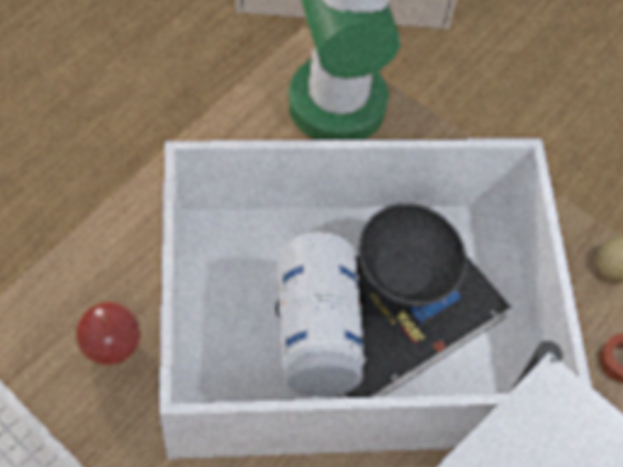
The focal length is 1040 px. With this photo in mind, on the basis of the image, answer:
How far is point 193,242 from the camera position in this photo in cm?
115.8

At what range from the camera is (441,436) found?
1.021 m

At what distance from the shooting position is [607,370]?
1.100 metres

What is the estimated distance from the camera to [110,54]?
8.175ft

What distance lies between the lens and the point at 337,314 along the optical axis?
3.297 ft

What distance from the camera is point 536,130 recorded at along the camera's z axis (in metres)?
2.454

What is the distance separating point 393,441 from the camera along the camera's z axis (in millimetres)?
1026

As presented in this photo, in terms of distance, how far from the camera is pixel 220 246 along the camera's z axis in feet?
3.794

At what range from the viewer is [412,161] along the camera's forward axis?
3.678 ft
